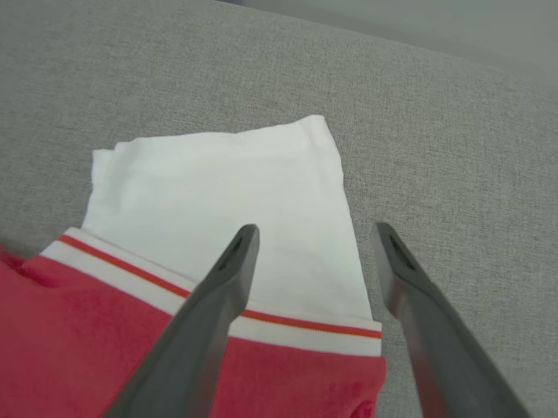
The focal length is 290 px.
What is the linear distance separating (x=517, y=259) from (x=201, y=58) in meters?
0.244

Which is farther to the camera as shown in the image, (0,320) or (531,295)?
(531,295)

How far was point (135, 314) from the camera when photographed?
0.482 feet

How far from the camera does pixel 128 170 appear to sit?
0.164m

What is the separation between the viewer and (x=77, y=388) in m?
0.137

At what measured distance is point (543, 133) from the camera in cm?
20.0

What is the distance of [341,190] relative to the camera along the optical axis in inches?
6.77

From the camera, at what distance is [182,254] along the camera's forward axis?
0.156 meters

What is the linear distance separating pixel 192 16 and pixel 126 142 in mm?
104

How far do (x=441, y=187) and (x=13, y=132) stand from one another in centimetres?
25.5

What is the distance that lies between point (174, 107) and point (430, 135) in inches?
6.55

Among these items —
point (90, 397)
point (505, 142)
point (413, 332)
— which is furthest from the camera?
point (505, 142)

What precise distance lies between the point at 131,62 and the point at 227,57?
0.193 ft

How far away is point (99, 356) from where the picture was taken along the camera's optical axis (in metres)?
0.141

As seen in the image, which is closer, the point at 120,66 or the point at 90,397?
the point at 90,397

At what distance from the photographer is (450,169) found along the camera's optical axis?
0.182 m

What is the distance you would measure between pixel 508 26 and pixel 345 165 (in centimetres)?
41.1

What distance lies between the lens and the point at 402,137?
0.606ft

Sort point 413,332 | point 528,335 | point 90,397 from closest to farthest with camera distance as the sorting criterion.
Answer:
point 413,332 → point 90,397 → point 528,335

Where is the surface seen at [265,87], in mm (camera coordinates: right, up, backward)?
(-9, 78, -185)

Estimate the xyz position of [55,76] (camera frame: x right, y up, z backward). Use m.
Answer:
(-0.132, 0.078, -0.175)

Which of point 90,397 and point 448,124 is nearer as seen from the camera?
point 90,397

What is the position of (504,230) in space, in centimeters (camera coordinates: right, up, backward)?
(14.9, -1.4, -17.6)
